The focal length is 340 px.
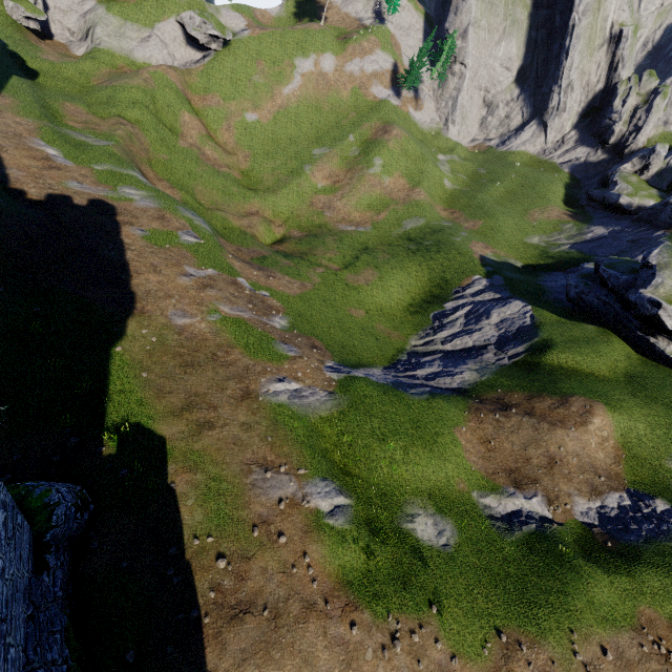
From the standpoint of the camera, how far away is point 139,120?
39375 millimetres

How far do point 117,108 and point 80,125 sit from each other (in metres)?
6.09

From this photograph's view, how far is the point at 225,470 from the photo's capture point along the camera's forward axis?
14.8 m

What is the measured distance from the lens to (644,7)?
227 ft

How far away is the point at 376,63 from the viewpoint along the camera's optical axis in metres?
60.3

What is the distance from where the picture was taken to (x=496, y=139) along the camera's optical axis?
66.1 m

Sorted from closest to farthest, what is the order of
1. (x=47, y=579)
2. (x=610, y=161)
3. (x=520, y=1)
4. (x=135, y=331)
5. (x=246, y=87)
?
1. (x=47, y=579)
2. (x=135, y=331)
3. (x=246, y=87)
4. (x=610, y=161)
5. (x=520, y=1)

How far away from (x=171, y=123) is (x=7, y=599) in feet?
168

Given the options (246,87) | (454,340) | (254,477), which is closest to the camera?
(254,477)

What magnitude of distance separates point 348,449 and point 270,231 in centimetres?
3350

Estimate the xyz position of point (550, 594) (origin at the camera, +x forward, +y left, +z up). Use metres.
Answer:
(14.44, -9.23, -11.12)

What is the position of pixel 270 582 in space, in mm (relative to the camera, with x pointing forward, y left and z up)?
(12102, 2364, -8868)

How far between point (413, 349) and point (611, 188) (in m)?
44.7

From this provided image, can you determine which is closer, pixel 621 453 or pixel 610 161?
pixel 621 453

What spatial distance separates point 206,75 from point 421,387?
55108mm

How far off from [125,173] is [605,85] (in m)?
78.0

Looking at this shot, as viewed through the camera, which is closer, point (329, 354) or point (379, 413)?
point (379, 413)

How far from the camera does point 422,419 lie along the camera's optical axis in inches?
827

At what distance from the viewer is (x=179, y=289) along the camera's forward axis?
75.0 ft

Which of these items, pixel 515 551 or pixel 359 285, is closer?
pixel 515 551

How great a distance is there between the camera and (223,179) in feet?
144

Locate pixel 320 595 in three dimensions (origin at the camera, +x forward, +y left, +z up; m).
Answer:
(12.33, 0.56, -9.54)

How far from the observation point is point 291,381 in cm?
2077
